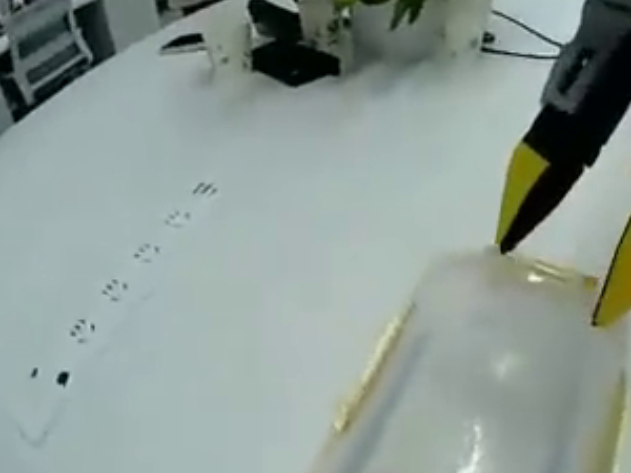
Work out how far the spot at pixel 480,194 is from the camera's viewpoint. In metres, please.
Around 0.352 m.
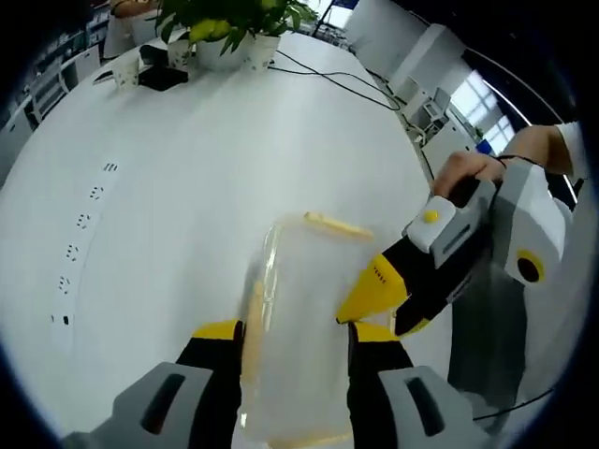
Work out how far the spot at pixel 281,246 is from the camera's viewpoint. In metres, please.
Around 0.210 m.
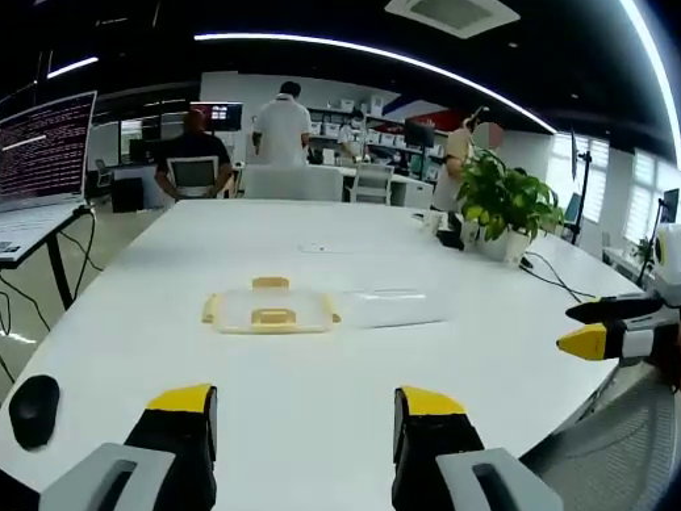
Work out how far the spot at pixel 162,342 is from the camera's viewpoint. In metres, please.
Around 0.296 m.
